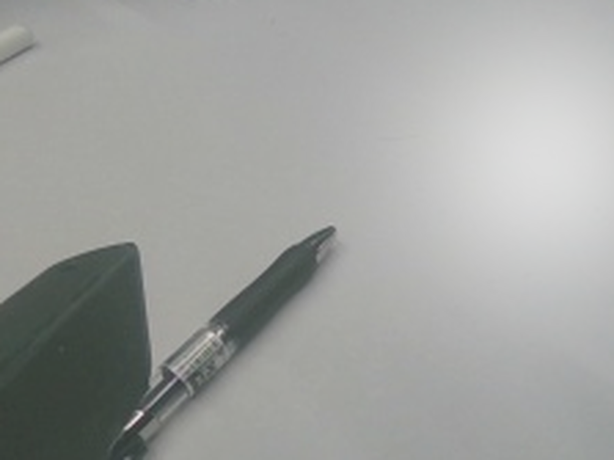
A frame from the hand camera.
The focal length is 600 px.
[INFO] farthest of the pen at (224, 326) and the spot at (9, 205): The spot at (9, 205).
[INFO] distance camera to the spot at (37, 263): 8in.
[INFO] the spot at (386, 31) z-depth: 14in.
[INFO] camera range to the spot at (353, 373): 7in.
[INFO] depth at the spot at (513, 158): 10in.
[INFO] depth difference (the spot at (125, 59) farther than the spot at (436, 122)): 3in.
